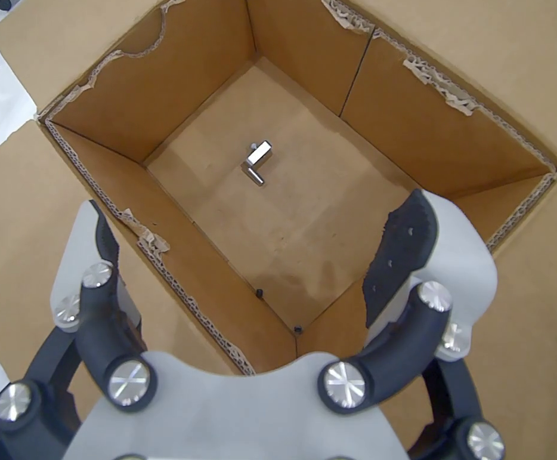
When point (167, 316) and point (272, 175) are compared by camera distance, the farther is point (272, 175).
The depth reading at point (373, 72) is 22.8 centimetres.
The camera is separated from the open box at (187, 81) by 29.6 centimetres.
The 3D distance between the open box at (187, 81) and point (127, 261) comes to 21.9 centimetres.
